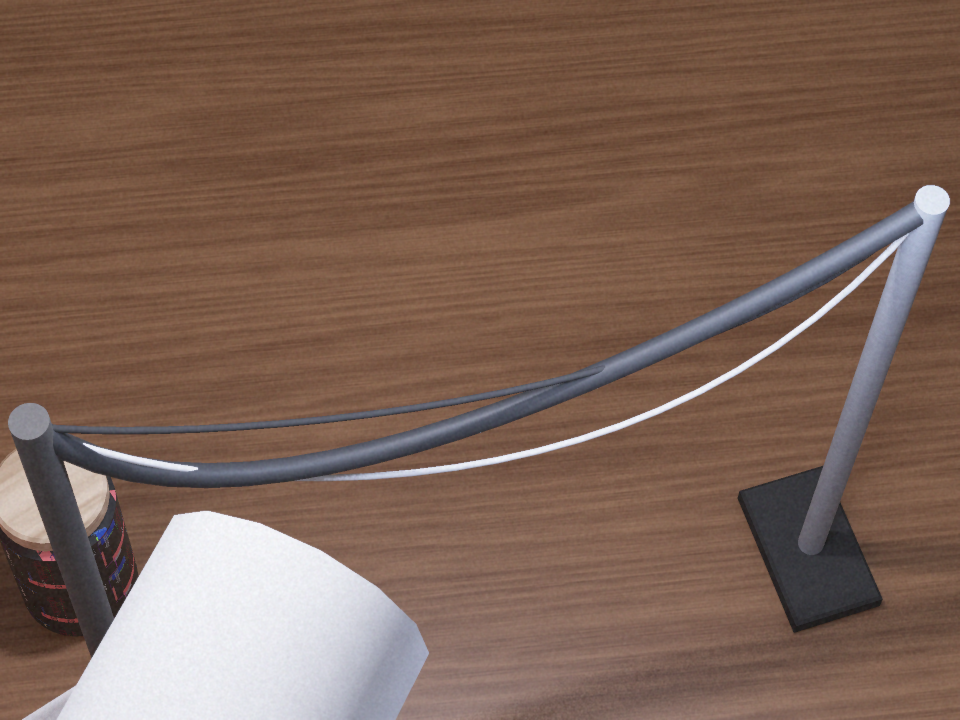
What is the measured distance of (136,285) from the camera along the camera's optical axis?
1525 millimetres

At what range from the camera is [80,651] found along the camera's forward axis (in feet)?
4.627

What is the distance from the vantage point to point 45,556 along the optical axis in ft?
4.285

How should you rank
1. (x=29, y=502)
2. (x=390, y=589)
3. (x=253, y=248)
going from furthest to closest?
(x=253, y=248) > (x=390, y=589) > (x=29, y=502)

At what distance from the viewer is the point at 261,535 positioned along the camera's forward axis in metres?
0.780

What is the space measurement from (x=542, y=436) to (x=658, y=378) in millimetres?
84

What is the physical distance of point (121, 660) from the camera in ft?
2.524

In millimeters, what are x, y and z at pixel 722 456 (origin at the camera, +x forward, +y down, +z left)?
(1476, 60, -150)

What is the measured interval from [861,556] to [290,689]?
72.9 centimetres

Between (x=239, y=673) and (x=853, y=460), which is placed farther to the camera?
(x=853, y=460)

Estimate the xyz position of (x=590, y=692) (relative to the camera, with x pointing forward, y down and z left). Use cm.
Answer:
(140.4, 19.5, -6.5)

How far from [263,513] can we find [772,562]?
1.011 feet

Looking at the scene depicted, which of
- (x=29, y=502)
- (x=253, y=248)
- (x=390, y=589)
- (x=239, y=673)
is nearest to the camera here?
(x=239, y=673)

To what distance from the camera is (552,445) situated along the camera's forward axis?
1186 millimetres

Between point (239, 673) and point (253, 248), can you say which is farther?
point (253, 248)

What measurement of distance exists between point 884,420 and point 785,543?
11.4 centimetres

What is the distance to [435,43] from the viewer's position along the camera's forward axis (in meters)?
1.615

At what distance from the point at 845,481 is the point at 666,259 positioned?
0.254m

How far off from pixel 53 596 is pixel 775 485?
0.435 meters

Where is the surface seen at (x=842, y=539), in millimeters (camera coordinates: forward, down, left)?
(1436, 108, -217)

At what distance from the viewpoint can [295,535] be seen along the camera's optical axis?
144.7cm

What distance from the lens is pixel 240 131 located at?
62.21 inches
